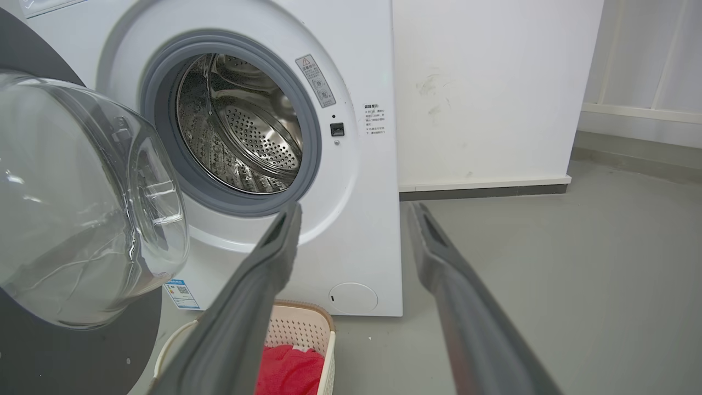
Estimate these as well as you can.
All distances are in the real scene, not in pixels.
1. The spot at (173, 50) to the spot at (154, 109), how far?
~120 mm.
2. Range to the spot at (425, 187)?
~1107 mm.
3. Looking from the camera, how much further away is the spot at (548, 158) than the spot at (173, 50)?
~579 mm.
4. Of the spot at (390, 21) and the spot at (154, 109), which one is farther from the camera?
The spot at (154, 109).
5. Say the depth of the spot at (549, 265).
~761 mm.
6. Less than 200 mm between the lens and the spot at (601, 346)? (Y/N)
N.
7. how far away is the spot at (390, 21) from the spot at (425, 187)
~814 mm.
